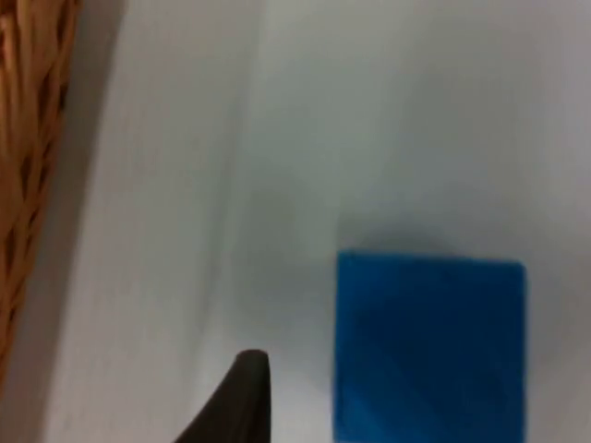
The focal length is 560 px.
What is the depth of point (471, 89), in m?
0.20
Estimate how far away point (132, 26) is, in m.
0.21
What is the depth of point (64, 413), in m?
0.20
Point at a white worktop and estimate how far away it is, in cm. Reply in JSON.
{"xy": [369, 120], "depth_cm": 20.6}
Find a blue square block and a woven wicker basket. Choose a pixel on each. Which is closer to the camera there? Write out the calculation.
Blue square block: pixel (428, 345), depth: about 14.6 cm
Woven wicker basket: pixel (28, 165), depth: about 17.5 cm
Comparison: 14.6 < 17.5
Closer: blue square block
